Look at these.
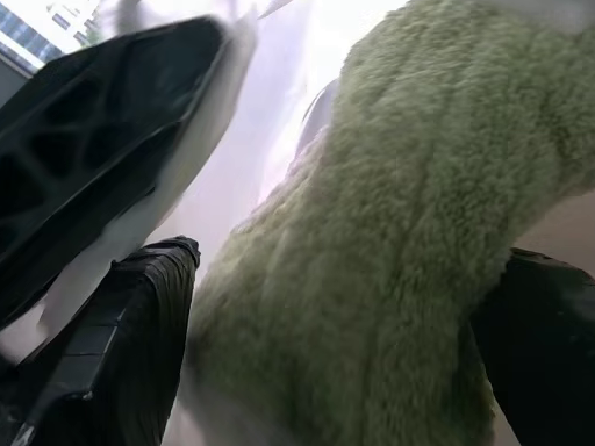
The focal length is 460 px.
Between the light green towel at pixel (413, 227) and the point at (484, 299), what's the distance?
1.8 centimeters

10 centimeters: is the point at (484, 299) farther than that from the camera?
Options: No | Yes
No

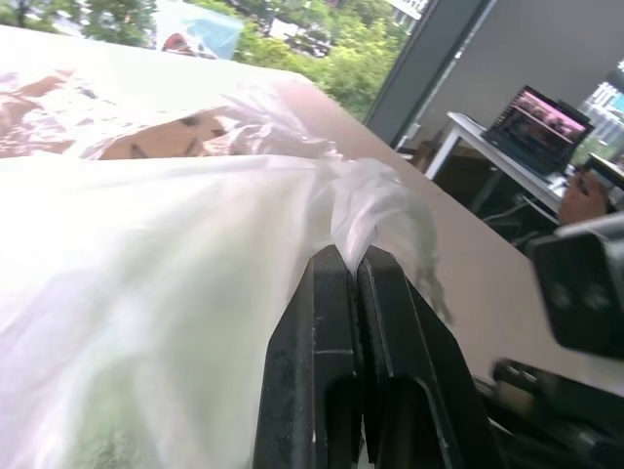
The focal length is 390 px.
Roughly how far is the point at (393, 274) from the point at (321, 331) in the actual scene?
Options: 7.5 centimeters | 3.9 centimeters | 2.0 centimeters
2.0 centimeters

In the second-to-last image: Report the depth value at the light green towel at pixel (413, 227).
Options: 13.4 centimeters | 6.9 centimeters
6.9 centimeters

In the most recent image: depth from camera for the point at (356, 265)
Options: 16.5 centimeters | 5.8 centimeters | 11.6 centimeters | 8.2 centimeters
8.2 centimeters

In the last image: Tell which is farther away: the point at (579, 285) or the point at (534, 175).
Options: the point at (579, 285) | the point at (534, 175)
the point at (534, 175)

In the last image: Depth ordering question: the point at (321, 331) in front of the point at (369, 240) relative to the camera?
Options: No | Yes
Yes

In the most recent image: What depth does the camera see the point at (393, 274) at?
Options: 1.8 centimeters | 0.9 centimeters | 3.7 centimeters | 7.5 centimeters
7.5 centimeters

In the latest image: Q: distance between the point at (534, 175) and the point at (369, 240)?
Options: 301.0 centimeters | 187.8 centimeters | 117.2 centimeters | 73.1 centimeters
117.2 centimeters

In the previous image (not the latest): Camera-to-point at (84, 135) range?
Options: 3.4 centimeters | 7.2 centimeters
7.2 centimeters

